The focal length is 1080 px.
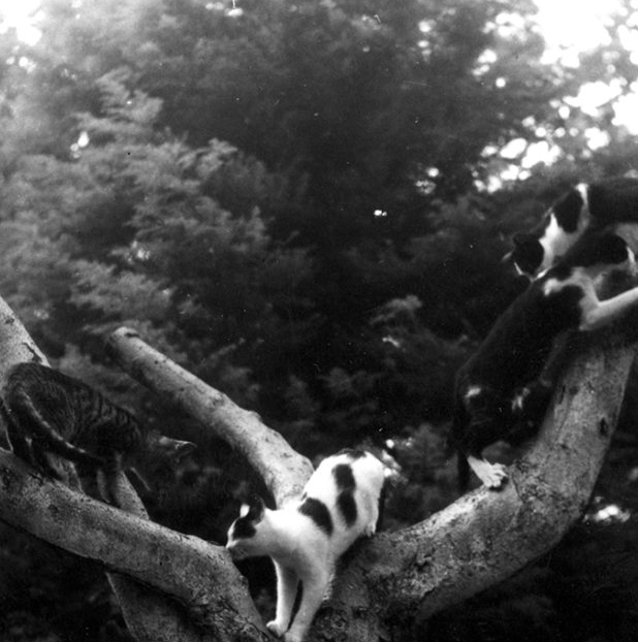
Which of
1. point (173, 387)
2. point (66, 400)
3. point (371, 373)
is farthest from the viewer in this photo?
point (371, 373)

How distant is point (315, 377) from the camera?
594 centimetres

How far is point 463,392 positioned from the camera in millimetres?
4368

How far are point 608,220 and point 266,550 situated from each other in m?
1.98

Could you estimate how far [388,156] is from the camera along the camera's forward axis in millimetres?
6372

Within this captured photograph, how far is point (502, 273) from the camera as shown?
6.04 meters

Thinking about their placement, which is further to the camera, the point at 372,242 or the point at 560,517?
the point at 372,242

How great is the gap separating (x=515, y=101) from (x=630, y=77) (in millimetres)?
644

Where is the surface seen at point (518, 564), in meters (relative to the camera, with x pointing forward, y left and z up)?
(3.98, -0.74, -0.90)

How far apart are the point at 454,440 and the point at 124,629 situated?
85.2 inches

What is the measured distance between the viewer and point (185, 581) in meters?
3.57

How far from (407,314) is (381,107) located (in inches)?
51.6

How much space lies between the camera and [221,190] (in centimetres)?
610

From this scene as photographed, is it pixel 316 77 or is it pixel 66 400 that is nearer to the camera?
pixel 66 400

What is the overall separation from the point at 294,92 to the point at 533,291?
2.70m

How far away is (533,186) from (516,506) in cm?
270

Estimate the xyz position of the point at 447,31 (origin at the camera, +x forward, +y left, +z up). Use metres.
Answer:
(6.46, -0.76, 1.71)

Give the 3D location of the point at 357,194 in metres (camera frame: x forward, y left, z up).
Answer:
(6.32, -0.22, 0.73)

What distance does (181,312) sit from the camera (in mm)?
5724

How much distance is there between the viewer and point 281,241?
613cm

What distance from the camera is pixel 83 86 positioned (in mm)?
6484

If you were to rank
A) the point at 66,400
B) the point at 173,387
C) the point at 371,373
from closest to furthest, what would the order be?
the point at 66,400, the point at 173,387, the point at 371,373

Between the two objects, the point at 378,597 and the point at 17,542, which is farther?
the point at 17,542
